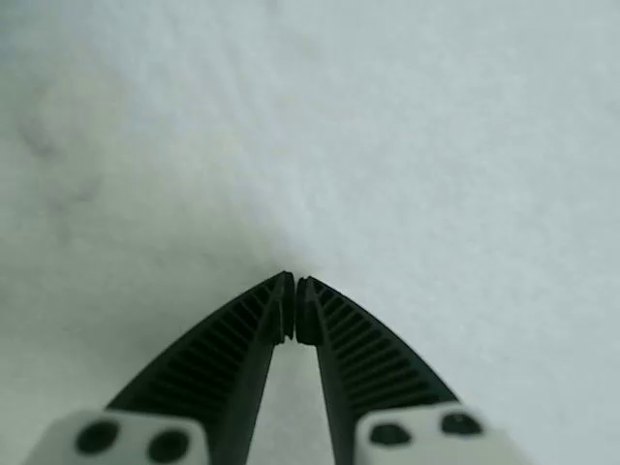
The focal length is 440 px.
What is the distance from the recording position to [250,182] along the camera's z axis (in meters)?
0.12

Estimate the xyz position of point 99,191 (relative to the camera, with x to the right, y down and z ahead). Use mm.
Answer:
(-56, -10, 120)

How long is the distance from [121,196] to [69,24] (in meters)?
0.04

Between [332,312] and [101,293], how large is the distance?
0.07 meters

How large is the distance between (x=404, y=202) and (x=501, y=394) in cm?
6.9

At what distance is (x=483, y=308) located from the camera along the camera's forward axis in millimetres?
129

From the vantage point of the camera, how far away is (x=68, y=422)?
7.4cm

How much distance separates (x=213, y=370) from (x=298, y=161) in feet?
0.19

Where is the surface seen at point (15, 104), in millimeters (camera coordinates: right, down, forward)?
(-74, -31, 113)

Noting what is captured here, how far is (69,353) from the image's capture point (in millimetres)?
132

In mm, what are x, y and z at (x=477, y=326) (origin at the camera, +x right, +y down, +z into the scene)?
(51, 30, 130)

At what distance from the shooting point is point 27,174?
11.9cm

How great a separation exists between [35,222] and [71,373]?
48 mm

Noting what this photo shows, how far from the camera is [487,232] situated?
4.82 inches

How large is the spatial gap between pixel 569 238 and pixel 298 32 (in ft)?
0.30

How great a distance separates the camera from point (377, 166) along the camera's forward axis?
0.12 meters

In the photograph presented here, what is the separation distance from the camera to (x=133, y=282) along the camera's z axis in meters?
0.13

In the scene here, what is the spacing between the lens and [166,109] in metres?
0.12
